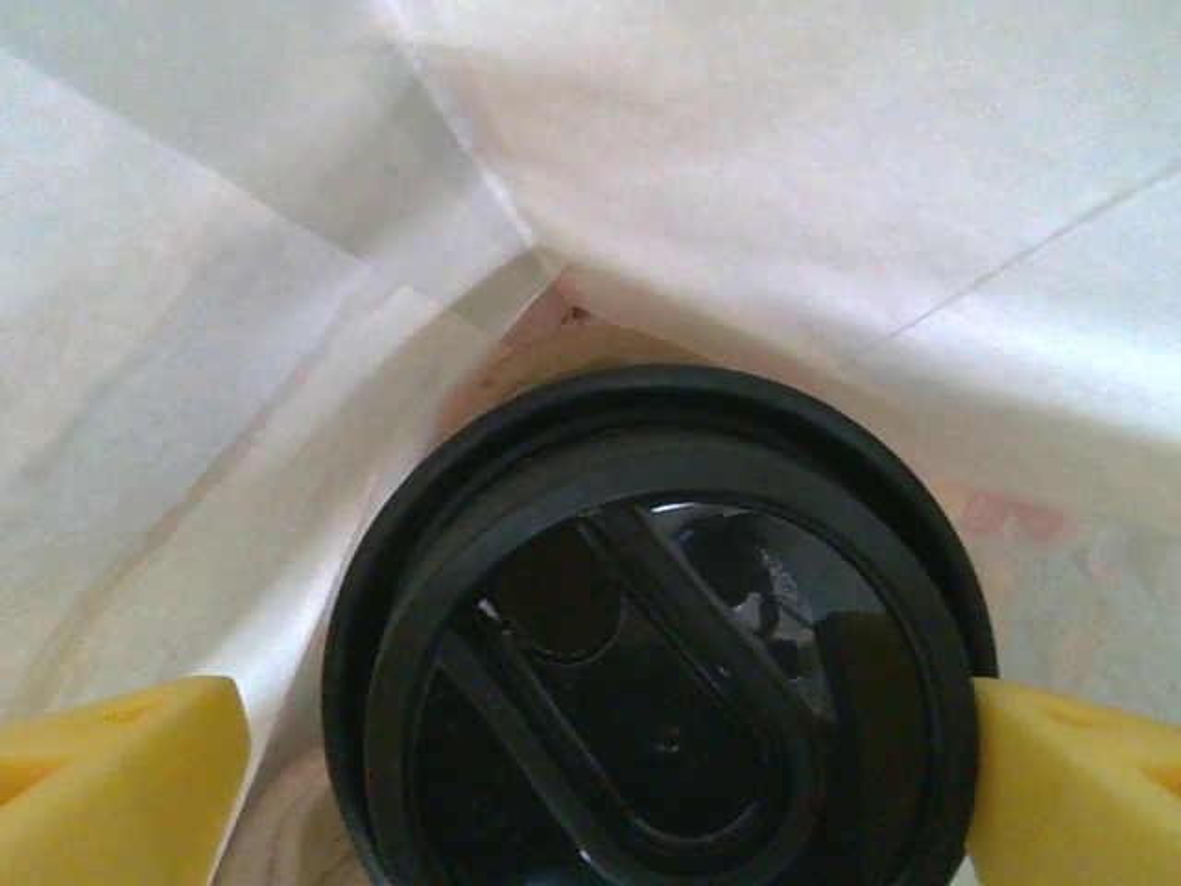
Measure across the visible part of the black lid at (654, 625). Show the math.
Actual size: about 9.7 cm
Edges: (330, 627), (987, 624)
Apparent size = sqrt((987 - 330)^2 + (627 - 624)^2) = 657 px
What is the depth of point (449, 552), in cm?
8.9
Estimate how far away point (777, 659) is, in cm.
9.3
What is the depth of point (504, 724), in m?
0.09
